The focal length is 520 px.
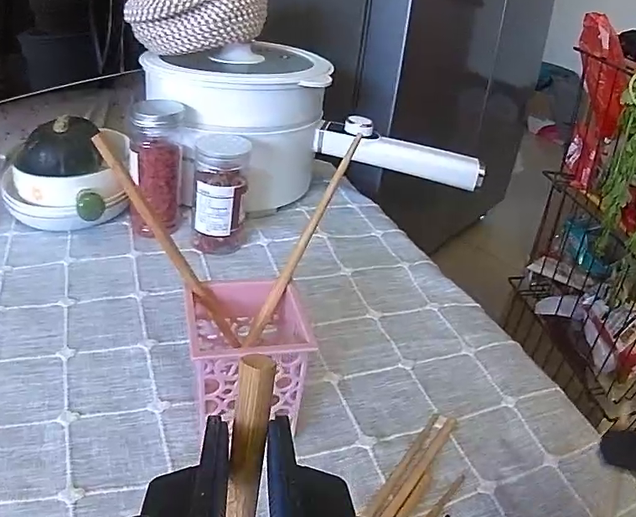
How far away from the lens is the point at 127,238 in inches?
21.70

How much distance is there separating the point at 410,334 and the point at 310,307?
10.0 centimetres

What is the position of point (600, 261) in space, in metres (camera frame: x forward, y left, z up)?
(0.602, -0.370, 0.003)

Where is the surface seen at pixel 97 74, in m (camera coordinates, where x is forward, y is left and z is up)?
(0.676, 0.313, 0.279)

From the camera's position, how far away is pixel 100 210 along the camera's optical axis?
494 mm

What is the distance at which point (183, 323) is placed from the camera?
17.83 inches

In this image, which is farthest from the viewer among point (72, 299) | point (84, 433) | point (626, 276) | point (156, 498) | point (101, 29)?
point (101, 29)

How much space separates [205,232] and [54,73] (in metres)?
0.346

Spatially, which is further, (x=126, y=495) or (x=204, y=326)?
(x=204, y=326)

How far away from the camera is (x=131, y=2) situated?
52.2 centimetres

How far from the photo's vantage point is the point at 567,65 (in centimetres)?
250.0

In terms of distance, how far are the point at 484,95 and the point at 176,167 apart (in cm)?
75.2

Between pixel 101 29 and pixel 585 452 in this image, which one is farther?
pixel 101 29

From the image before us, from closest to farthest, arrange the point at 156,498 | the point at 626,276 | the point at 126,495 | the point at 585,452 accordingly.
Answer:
the point at 156,498, the point at 126,495, the point at 585,452, the point at 626,276

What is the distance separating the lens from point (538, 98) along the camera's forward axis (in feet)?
8.018

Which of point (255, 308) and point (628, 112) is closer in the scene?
point (255, 308)

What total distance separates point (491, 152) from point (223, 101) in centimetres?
88.5

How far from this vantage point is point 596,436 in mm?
397

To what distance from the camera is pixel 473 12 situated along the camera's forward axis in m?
0.825

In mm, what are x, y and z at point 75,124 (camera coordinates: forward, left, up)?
(545, 278, 164)

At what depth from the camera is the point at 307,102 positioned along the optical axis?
0.570 meters

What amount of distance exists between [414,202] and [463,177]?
1.163 ft

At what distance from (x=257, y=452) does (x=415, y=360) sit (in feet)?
1.177
